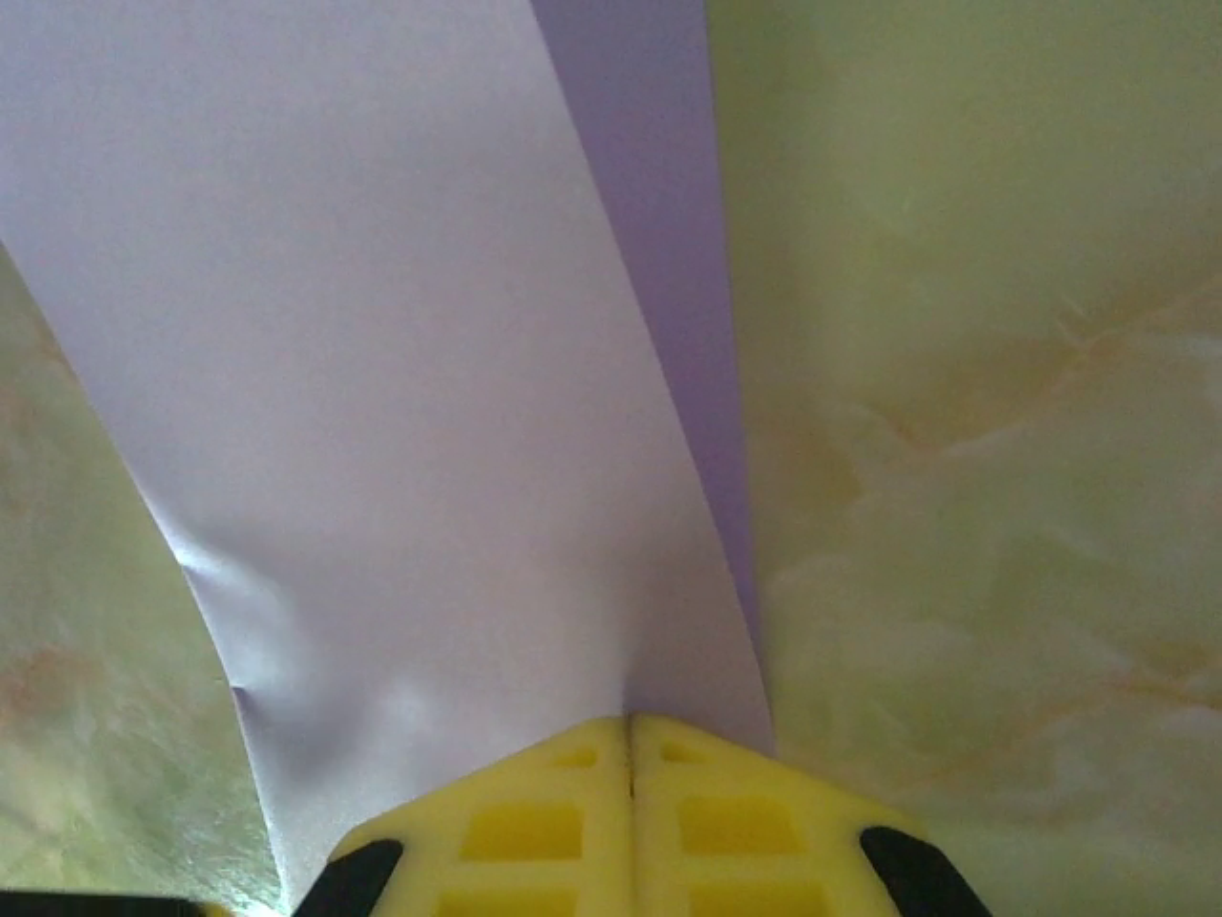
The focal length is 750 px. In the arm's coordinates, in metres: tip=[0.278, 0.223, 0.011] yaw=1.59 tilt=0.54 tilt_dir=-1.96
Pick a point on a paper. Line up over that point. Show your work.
Paper: at (308, 234)
Where the gripper would land: (637, 743)
Offset right in the image ≈ -0.045 m
Offset up in the image ≈ 0.064 m
Image right, in the arm's axes = (cos(yaw), sin(yaw)) = (cos(1.59), sin(1.59)) = (-0.019, 1.000)
Image up, in the arm's axes = (-sin(yaw), cos(yaw)) = (-1.000, -0.019)
Move = offset right × image right + offset up × image up = -0.045 × (-0.019, 1.000) + 0.064 × (-1.000, -0.019) = (-0.063, -0.046) m
New position = tip + move = (0.278, 0.223) + (-0.063, -0.046) = (0.215, 0.177) m
Distance to move = √((-0.063)² + (-0.046)²) = 0.078 m
Lined up to begin with (within 0.02 m)? 0.078 ≥ 0.02, so no
